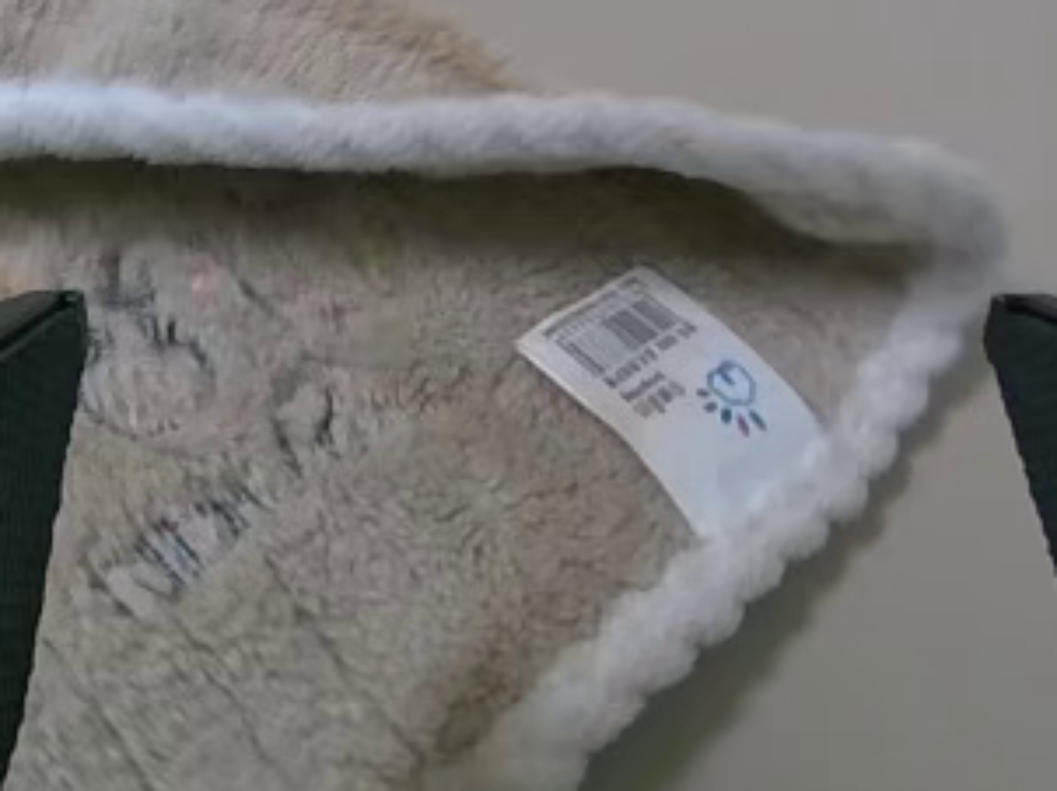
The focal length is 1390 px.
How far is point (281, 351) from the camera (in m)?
0.170
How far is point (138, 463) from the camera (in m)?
0.159
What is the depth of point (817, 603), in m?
0.158
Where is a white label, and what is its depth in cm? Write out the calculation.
Pixel: (645, 358)
Endpoints: (586, 299), (775, 492)
Size in the image = √((775 − 586)² + (492 − 299)²) = 270 px
Physical size ≈ 3.3 cm
Depth = focal length × physical size ÷ size in the image = 1390 × 3.3 ÷ 270 = 17.0 cm
